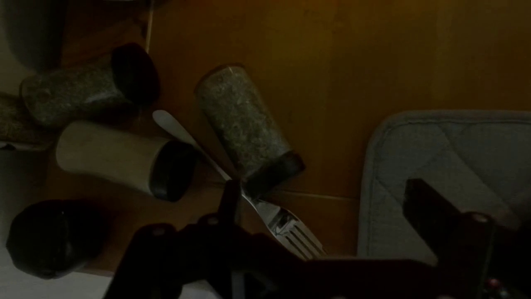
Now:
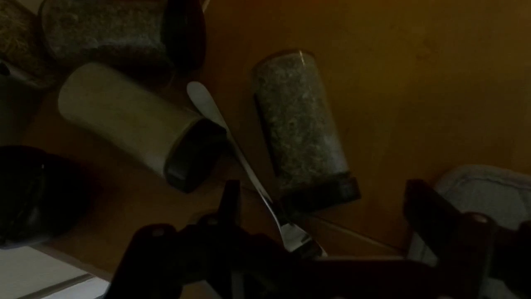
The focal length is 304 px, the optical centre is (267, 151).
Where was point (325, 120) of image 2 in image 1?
[261, 116]
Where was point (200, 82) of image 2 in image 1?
[161, 109]
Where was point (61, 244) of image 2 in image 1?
[98, 264]
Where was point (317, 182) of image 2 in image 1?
[267, 166]
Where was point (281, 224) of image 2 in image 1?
[255, 204]
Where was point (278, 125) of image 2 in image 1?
[226, 130]
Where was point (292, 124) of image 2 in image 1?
[236, 127]
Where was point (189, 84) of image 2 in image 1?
[154, 113]
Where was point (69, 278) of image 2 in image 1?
hidden
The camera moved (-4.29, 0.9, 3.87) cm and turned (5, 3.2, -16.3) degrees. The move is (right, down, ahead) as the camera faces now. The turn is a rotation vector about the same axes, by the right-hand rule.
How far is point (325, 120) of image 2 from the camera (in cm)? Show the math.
In image 1: (261, 116)
Lens distortion: small
Without the rotation = (261, 116) rotated by (-5, -3.2, 16.3) degrees = (251, 140)
Parallax in x = 251 − 325 = -74 px
Pixels from centre = 251 − 267 = -16 px
Depth = (focal length × move right − pixels from centre × move ahead) / parallax = (304 × (-4.29) − (-16) × 3.87) / (-74) = (-1304.16 − (-61.92)) / (-74) = -1242.24 / (-74) = 16.8 cm
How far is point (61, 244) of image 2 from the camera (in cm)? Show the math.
In image 1: (98, 264)
Lens distortion: small
Without the rotation = (98, 264) rotated by (-5, -3.2, 16.3) degrees = (39, 241)
Parallax in x = 39 − 61 = -22 px
Pixels from centre = 39 − 267 = -228 px
Depth = (focal length × move right − pixels from centre × move ahead) / parallax = (304 × (-4.29) − (-228) × 3.87) / (-22) = (-1304.16 − (-882.36)) / (-22) = -421.8 / (-22) = 19.2 cm
